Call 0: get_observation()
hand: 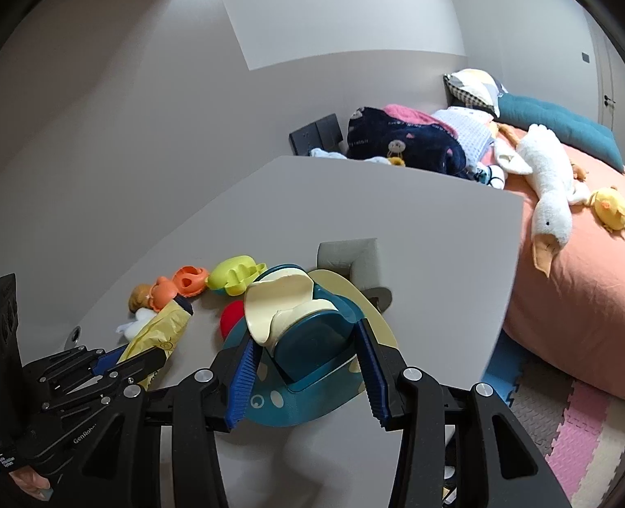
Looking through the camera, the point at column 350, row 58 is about 23 in away.
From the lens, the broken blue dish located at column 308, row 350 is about 4 in away.
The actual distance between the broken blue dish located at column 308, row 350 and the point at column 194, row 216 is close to 16 in.
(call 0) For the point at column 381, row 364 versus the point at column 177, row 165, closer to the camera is the point at column 381, row 364.
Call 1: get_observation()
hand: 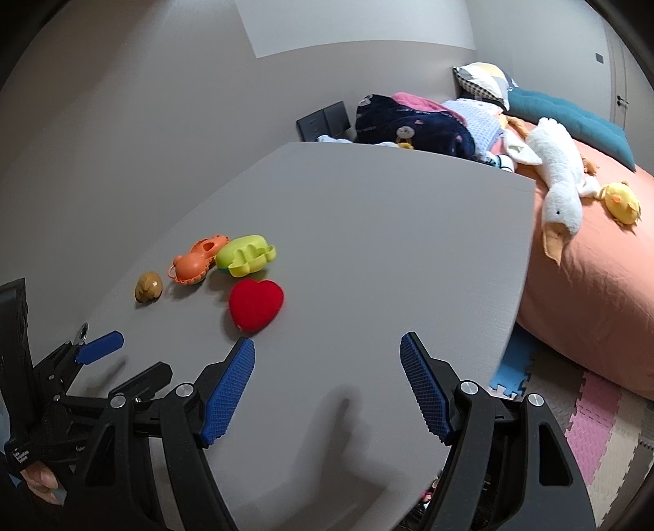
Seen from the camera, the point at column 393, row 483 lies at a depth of 4 in.
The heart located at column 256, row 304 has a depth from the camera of 7 in.
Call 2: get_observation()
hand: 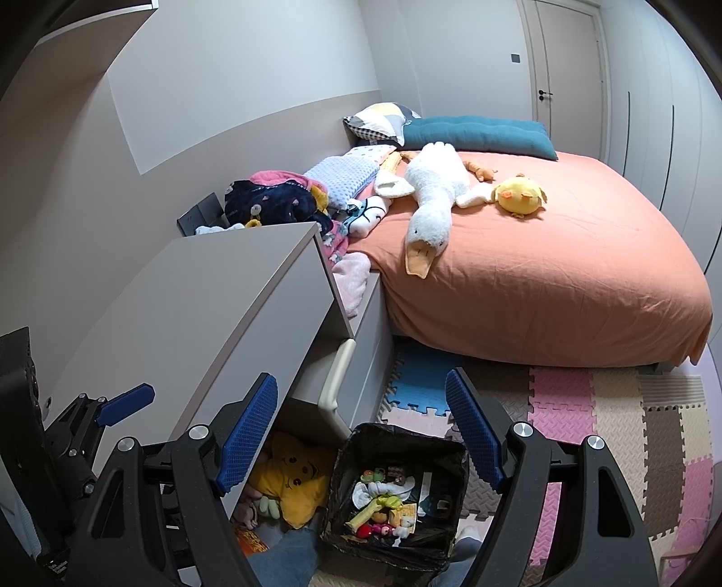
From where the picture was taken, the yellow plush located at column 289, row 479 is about 29 in away.
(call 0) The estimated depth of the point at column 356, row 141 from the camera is 23 in.
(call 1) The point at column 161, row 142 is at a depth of 12 in.
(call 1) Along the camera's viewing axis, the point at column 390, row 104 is 20 in out.
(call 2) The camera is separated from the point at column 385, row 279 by 34 in.
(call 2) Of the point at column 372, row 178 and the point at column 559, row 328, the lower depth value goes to the point at column 559, row 328.
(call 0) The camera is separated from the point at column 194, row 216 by 17 in.
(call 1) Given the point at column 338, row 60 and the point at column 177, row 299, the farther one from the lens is the point at column 338, row 60.
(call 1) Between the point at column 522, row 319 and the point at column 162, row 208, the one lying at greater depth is the point at column 522, row 319.
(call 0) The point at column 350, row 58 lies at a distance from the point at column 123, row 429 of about 34 in.
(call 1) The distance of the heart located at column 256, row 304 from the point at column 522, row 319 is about 35 in.
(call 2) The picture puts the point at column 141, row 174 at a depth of 20 in.
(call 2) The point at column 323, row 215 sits 31 in from the camera.
